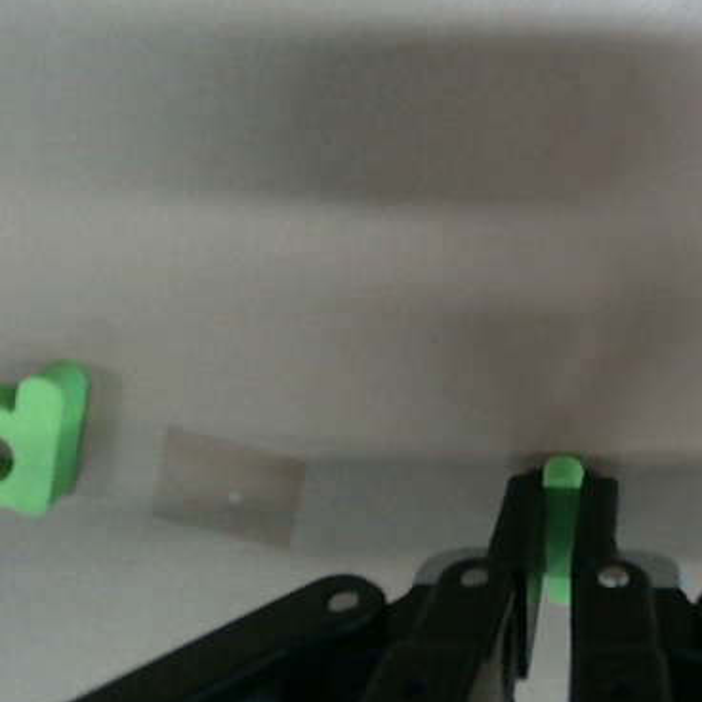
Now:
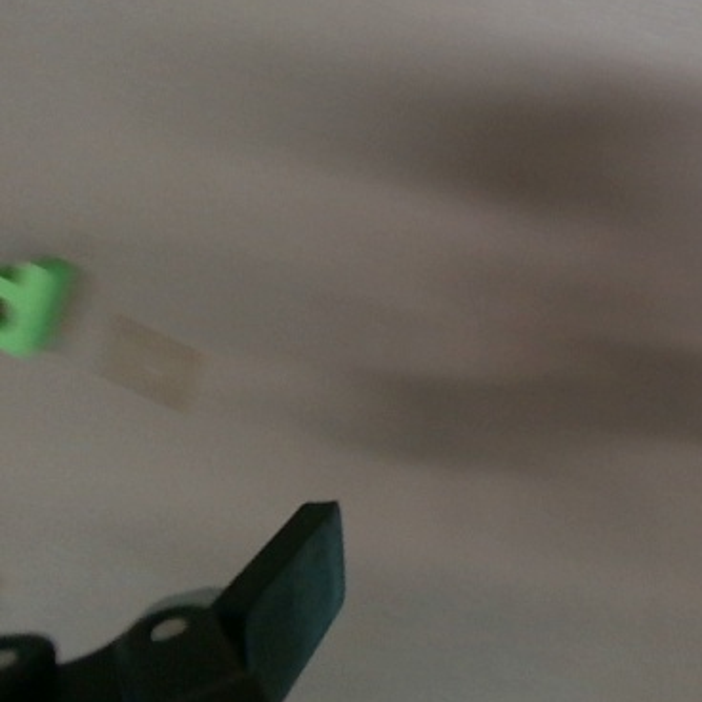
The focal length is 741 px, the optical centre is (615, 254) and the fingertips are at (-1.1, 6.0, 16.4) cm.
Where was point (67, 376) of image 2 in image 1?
[120, 527]
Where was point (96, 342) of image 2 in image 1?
[147, 470]
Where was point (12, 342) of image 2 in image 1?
[14, 493]
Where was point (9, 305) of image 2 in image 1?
[3, 442]
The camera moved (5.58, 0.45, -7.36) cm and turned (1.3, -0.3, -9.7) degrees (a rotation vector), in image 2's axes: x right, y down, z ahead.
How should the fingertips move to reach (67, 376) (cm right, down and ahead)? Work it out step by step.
In image 1: (120, 527)
Lens distortion: small
Without the rotation = (120, 527) rotated by (-1.3, 0.3, 9.7) degrees = (82, 457)
Shift in y = 457 - 376 = 81 px
Pixels from centre = 457 - 254 = 203 px
Depth = (focal length * move down - pixels from centre * move ahead) / shift = (741 * 0.45 - 203 * (-7.36)) / 81 = (333.45 - (-1494.08)) / 81 = 1827.53 / 81 = 22.6 cm
Right of the camera ~ -17.0 cm
Down from the camera ~ 3.8 cm
Offset = (right, down, depth) - fingertips = (-17.0, 3.8, 22.6) - (-1.1, 6.0, 16.4) = (-15.9, -2.2, 6.2) cm
If I closed now, would that point be between the fingertips? no
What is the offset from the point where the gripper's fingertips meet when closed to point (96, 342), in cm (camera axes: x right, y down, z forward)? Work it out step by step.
In image 1: (147, 470)
Lens distortion: small
Without the rotation = (147, 470) rotated by (-1.3, 0.3, 9.7) degrees = (119, 405)
Shift in y = 405 - 342 = 63 px
Pixels from centre = 405 - 254 = 151 px
Depth = (focal length * move down - pixels from centre * move ahead) / shift = (741 * 0.45 - 151 * (-7.36)) / 63 = (333.45 - (-1111.36)) / 63 = 1444.81 / 63 = 22.9 cm
Right of the camera ~ -16.3 cm
Down from the camera ~ 2.7 cm
Offset = (right, down, depth) - fingertips = (-16.3, 2.7, 22.9) - (-1.1, 6.0, 16.4) = (-15.2, -3.3, 6.5) cm
If I closed now, would that point be between the fingertips? no
